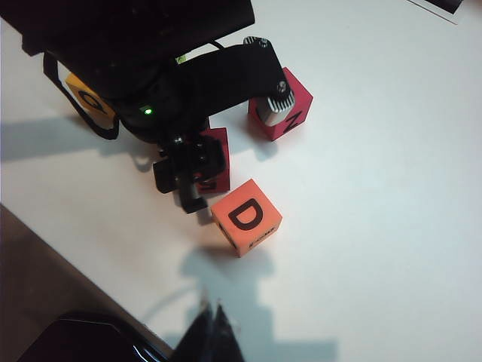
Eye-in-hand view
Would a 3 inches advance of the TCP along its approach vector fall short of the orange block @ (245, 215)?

yep

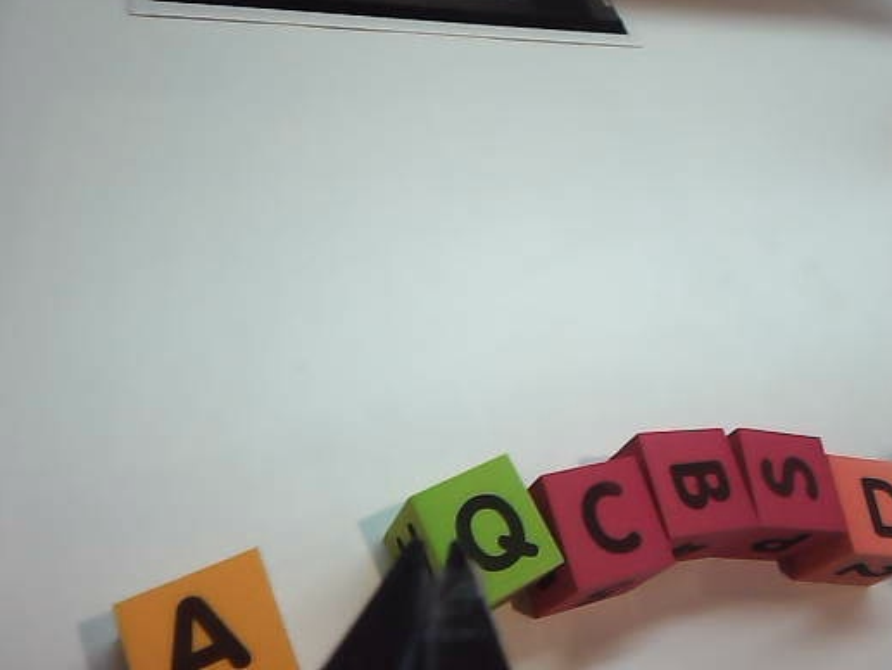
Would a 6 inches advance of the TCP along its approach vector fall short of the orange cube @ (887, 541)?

yep

